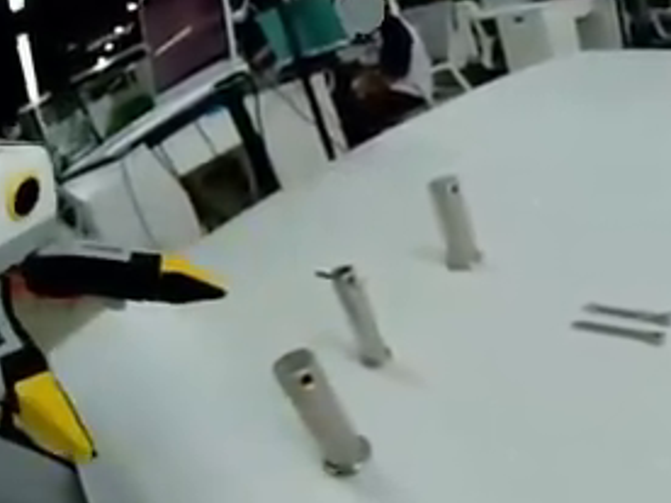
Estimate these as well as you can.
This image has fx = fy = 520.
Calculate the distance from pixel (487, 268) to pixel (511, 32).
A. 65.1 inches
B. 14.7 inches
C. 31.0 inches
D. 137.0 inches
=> D. 137.0 inches
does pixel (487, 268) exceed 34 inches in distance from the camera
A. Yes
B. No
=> B. No
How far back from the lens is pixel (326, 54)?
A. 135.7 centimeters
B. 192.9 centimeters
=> B. 192.9 centimeters
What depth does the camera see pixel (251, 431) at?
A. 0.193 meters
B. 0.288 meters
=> B. 0.288 meters
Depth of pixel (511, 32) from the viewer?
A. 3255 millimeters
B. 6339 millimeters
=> A. 3255 millimeters
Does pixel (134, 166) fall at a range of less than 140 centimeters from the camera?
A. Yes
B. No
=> A. Yes
